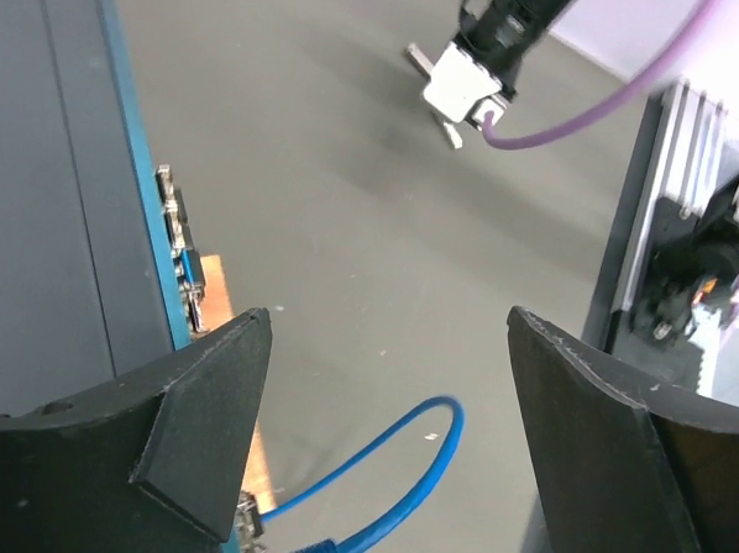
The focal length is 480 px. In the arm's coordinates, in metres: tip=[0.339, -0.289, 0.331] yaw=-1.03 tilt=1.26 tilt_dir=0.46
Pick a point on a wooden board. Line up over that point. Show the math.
Wooden board: pixel (218, 309)
Where the gripper would land: (307, 402)
Error right in the image ~ -0.085 m
Error up in the image ~ 0.076 m
Image right, in the arm's axes = (cos(yaw), sin(yaw)) = (cos(-1.03), sin(-1.03)) = (0.515, -0.857)
Image up, in the arm's axes = (-sin(yaw), cos(yaw)) = (0.857, 0.515)
Move = error right * image right + error up * image up = -0.085 * (0.515, -0.857) + 0.076 * (0.857, 0.515) = (0.021, 0.112) m
Goal = tip + move = (0.339, -0.289) + (0.021, 0.112) = (0.360, -0.177) m
Distance to move = sqrt(0.021**2 + 0.112**2) = 0.114 m
Lined up to begin with (within 0.02 m)? 0.114 >= 0.02, so no
